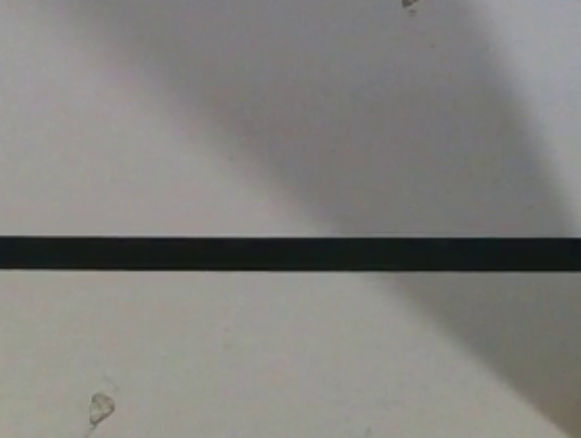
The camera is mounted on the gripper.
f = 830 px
From the viewpoint of this shot, is the surface at (225,232) under 0.2 metres away? Yes or no? Answer: yes
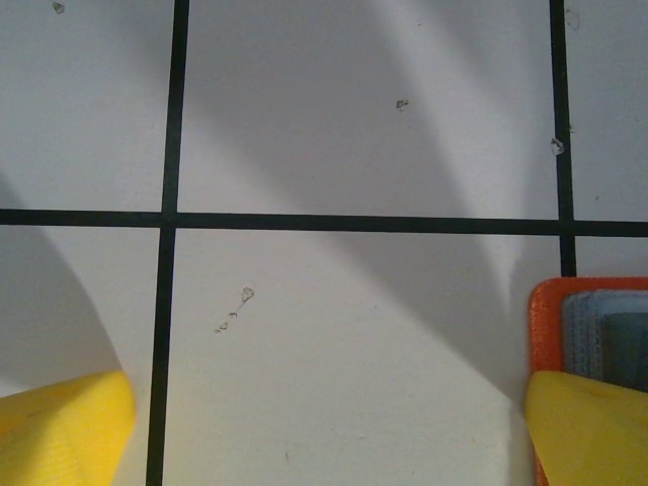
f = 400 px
From the viewpoint of this shot, is the surface at (470,339) under 0.05 metres away? Yes or no? Answer: no
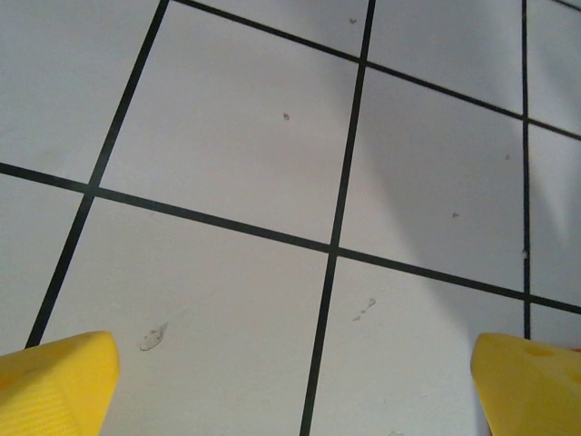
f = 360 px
From the viewpoint of this shot, is the surface at (133,298) under 0.18 metres away? Yes or no? Answer: yes
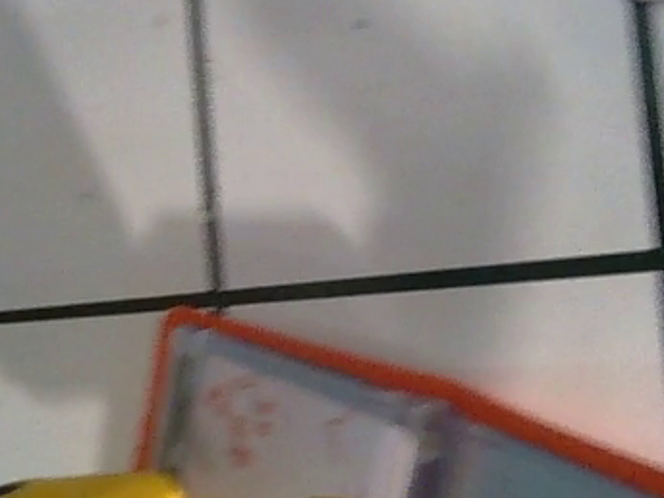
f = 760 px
From the viewpoint of this shot, is the surface at (340,33) under 0.4 metres away? Yes or no? Answer: yes
